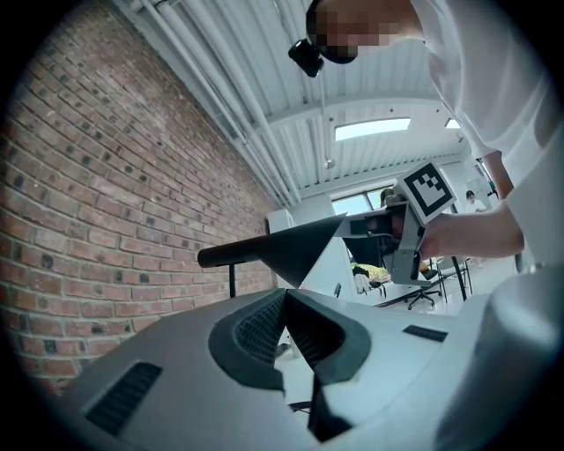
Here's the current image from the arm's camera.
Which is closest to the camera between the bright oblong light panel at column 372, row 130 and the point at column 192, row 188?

the point at column 192, row 188

